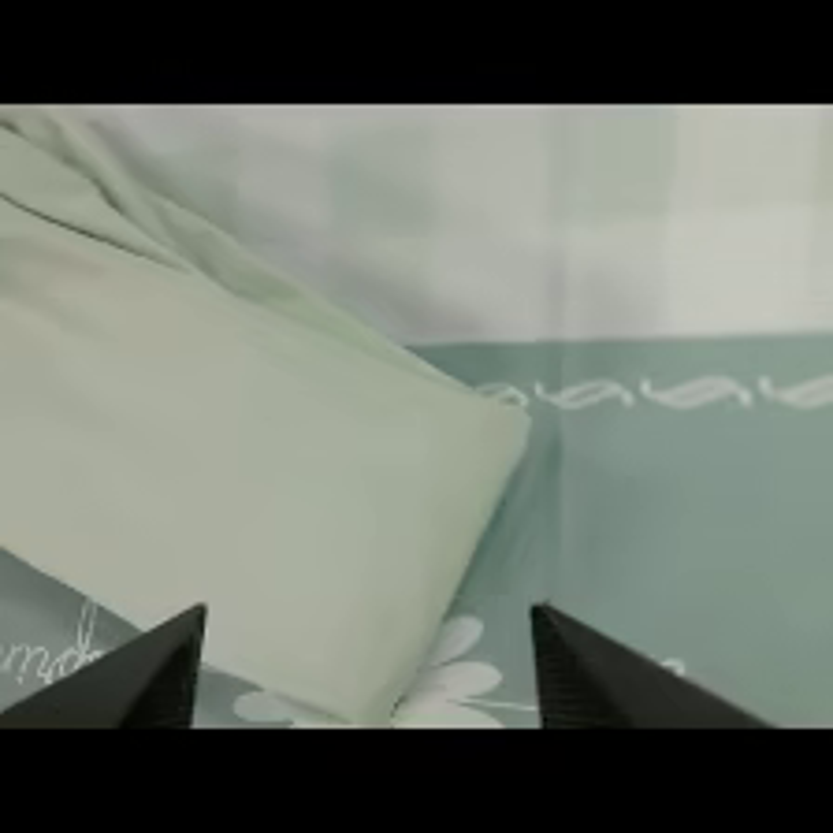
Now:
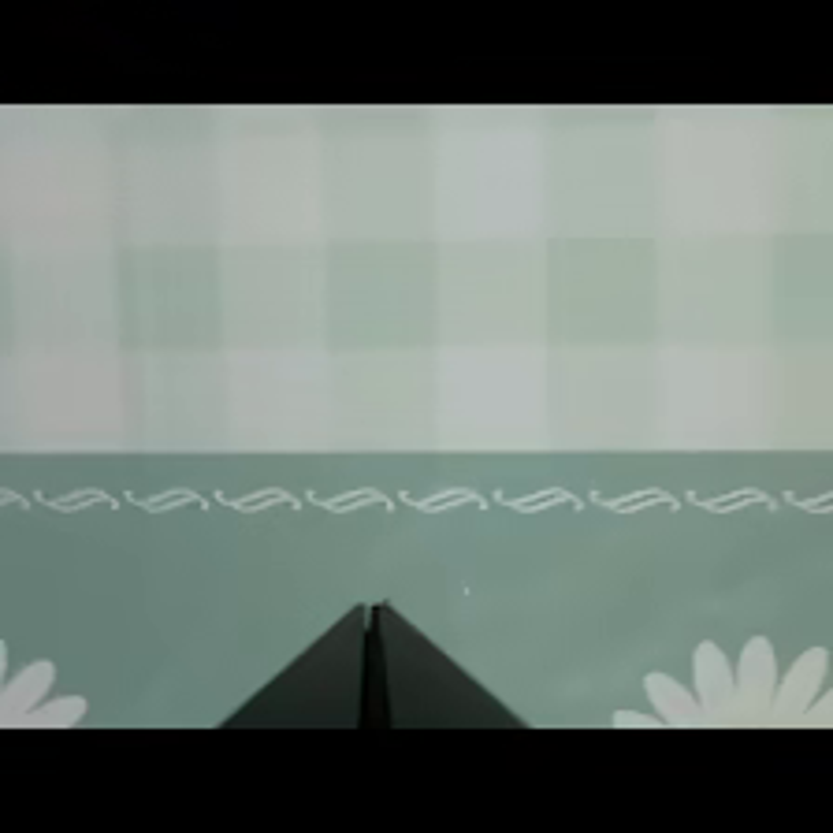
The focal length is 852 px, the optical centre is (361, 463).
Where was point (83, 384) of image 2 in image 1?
[489, 252]
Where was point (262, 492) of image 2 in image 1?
[702, 378]
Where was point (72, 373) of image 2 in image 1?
[477, 240]
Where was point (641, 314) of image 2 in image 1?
out of view
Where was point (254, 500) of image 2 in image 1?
[691, 387]
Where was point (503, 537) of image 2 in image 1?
out of view
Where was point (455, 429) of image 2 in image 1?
out of view
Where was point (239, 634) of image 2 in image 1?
[660, 553]
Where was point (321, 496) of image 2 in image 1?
[786, 384]
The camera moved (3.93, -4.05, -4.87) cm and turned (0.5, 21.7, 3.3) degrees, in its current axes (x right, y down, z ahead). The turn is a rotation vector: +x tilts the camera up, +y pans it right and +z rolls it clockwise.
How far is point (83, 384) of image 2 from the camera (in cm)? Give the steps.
Same point in image 1: (489, 252)
Lens distortion: small
Without the rotation = (489, 252) rotated by (-0.5, -21.7, -3.3) degrees = (150, 259)
Disparity in y = 259 - 384 = -125 px
Pixels from centre = 259 - 463 = -204 px
Depth = (focal length * move down - pixels from centre * move ahead) / disparity = (852 * (-4.05) - (-204) * (-4.87)) / (-125) = (-3450.6 - 993.48) / (-125) = -4444.08 / (-125) = 35.6 cm
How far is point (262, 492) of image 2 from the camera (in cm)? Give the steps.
Same point in image 1: (702, 378)
Lens distortion: small
Without the rotation = (702, 378) rotated by (-0.5, -21.7, -3.3) degrees = (358, 382)
Disparity in y = 382 - 492 = -110 px
Pixels from centre = 382 - 463 = -81 px
Depth = (focal length * move down - pixels from centre * move ahead) / disparity = (852 * (-4.05) - (-81) * (-4.87)) / (-110) = (-3450.6 - 394.47) / (-110) = -3845.07 / (-110) = 35.0 cm
